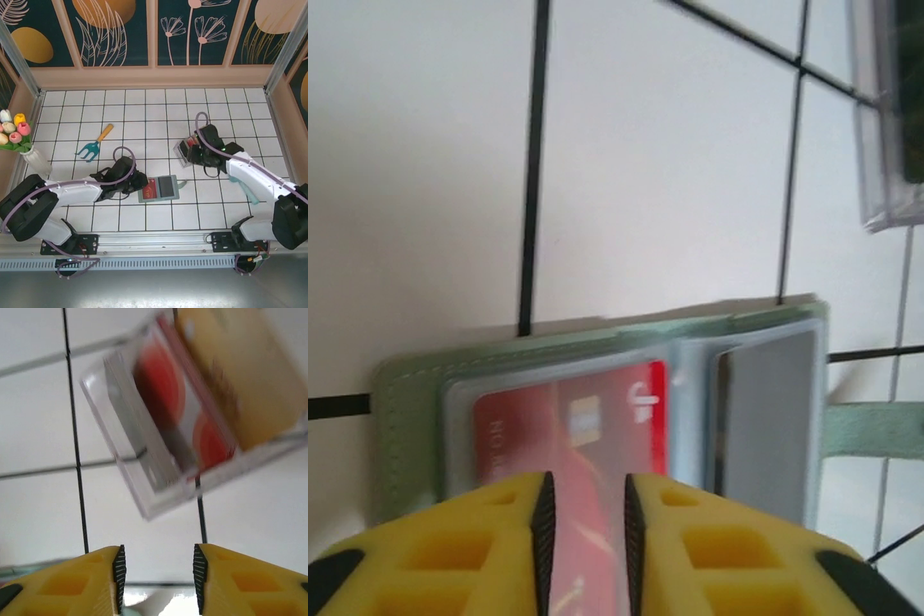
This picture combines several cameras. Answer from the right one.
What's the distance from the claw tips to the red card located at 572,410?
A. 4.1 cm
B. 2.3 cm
B. 2.3 cm
